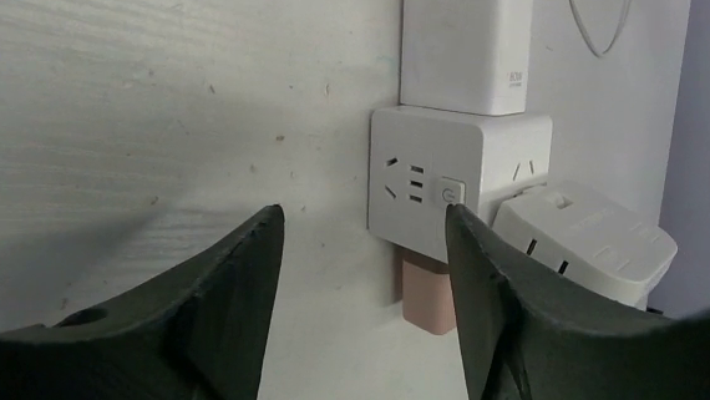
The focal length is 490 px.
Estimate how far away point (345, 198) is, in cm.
21.3
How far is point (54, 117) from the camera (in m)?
0.130
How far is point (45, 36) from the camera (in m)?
0.127
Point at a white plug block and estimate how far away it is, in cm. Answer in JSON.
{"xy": [436, 158], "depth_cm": 19.3}
